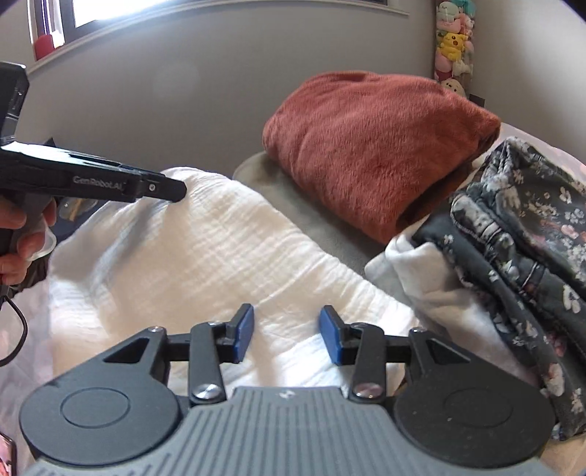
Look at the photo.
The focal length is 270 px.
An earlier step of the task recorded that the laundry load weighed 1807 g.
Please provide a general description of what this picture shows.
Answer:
Two grippers, one of them held by a hand, are positioned around a piece of white fabric, with a rust-coloured folded cloth and a dark floral fabric lying nearby.
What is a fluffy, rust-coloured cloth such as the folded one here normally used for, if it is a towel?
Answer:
Drying the body or hands
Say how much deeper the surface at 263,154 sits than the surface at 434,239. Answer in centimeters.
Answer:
about 20.8 cm
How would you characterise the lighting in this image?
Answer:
Soft and fairly even
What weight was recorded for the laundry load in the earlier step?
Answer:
The recorded weight of the laundry load was 1807 g.
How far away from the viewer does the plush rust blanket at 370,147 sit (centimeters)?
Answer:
about 20.1 cm
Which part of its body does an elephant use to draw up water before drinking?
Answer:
Its trunk
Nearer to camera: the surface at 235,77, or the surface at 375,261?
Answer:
the surface at 375,261
